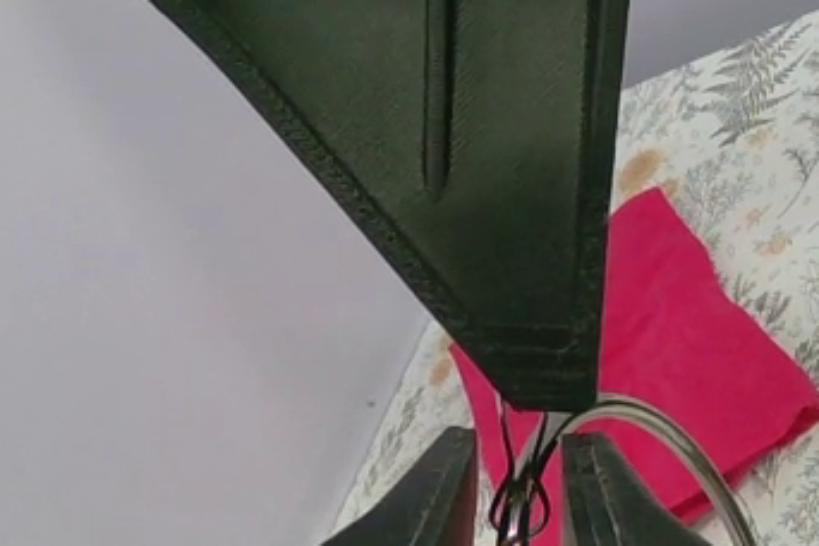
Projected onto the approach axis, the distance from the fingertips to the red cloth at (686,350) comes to 27.6 cm.
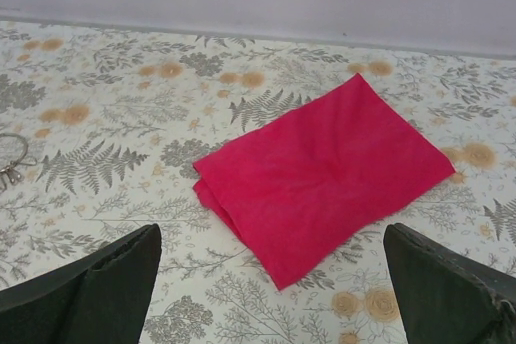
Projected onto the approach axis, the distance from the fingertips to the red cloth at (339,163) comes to 27.1 cm.
